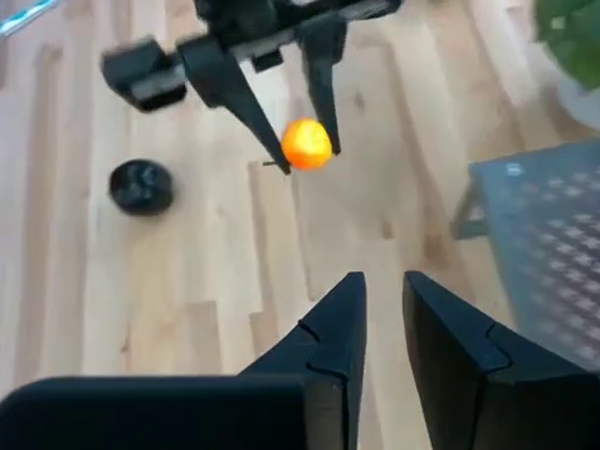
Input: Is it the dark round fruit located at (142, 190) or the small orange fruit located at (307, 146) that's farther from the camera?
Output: That would be the dark round fruit.
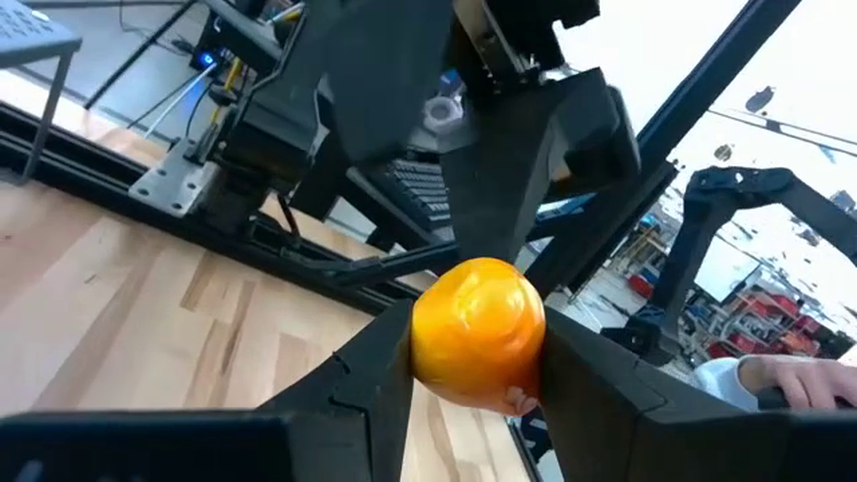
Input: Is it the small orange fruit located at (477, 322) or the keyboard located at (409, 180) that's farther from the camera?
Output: That would be the keyboard.
